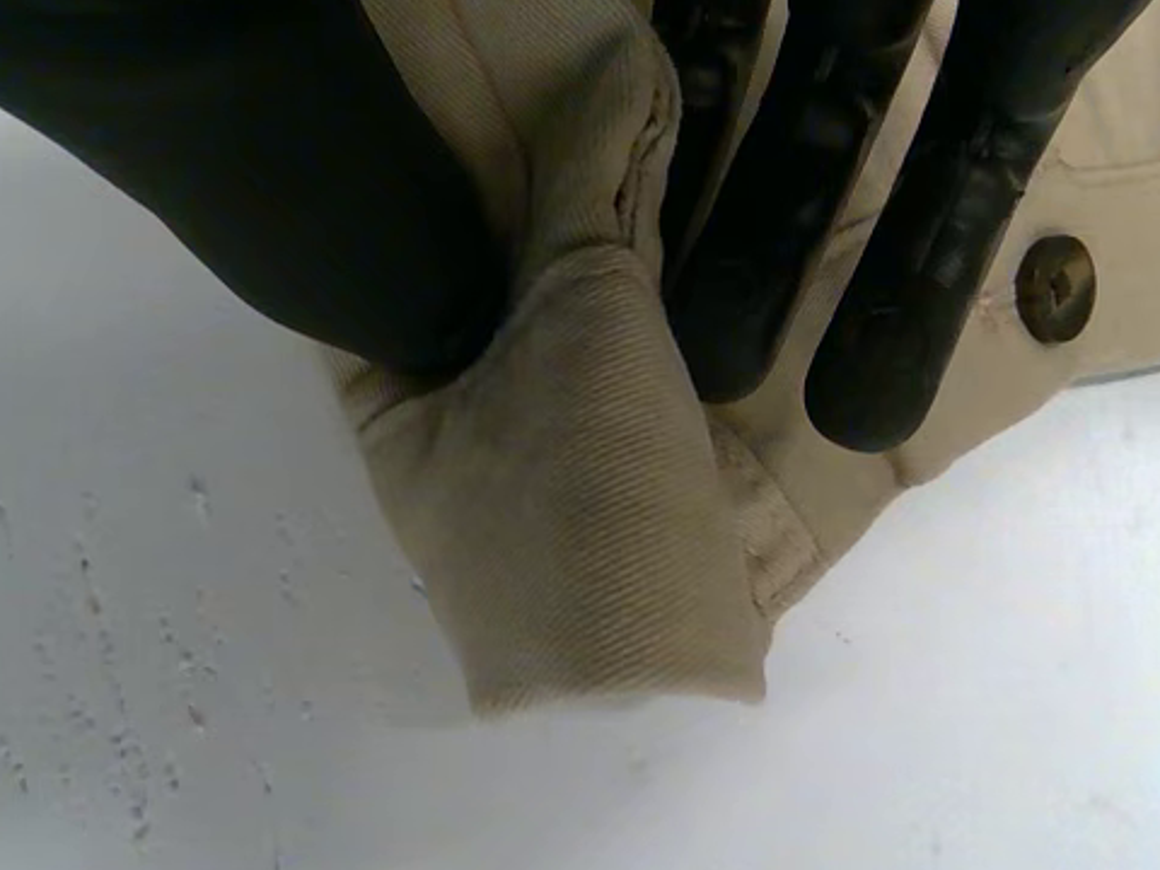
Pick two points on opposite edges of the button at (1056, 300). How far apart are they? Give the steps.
True span ≈ 2.2 cm
Edge pixels: (1056, 235), (1056, 344)
Span in pixels = 344 - 235 = 109 px
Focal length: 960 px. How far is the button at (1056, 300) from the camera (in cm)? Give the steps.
Distance = focal length · true span / span in pixels = 960 · 2.2 / 109 = 19.4 cm
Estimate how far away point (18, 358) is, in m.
0.11
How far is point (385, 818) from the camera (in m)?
0.12
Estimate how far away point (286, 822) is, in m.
0.11
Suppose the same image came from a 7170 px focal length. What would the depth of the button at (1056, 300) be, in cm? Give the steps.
Distance = focal length · true span / span in pixels = 7170 · 2.2 / 109 = 144.7 cm
